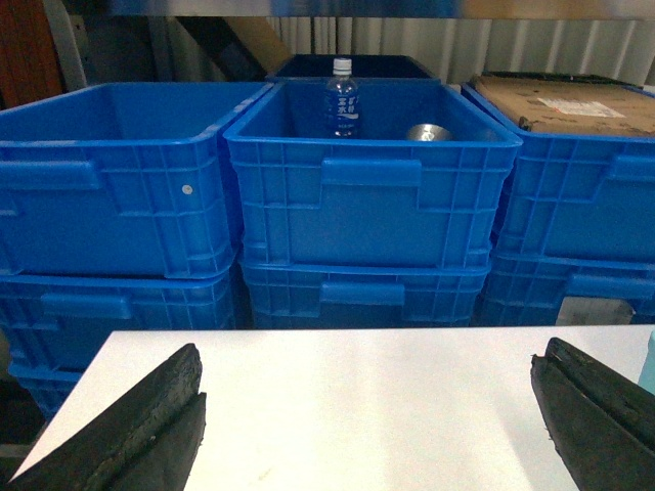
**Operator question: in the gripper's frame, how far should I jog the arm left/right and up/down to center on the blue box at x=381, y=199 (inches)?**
right 1.7in, then down 4.3in

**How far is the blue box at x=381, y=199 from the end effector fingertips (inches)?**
14.3in

